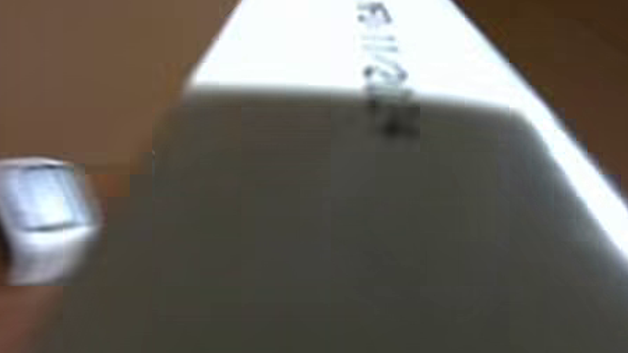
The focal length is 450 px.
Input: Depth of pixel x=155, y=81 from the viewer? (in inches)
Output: 26.7in.
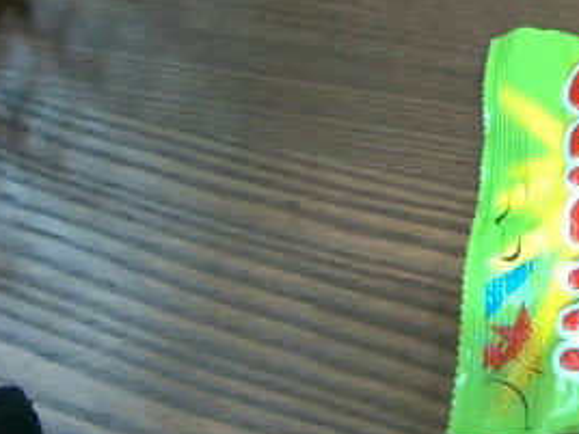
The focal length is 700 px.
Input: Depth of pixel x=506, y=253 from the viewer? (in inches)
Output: 7.7in.
